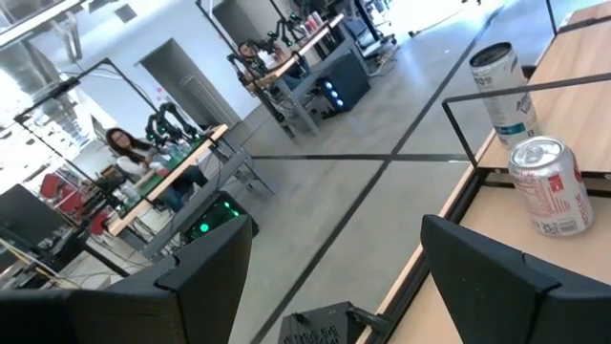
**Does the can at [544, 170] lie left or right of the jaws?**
right

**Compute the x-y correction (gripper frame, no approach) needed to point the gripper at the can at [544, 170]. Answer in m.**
0.269 meters to the right; 0.063 meters down

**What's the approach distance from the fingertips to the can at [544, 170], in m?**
0.247 meters

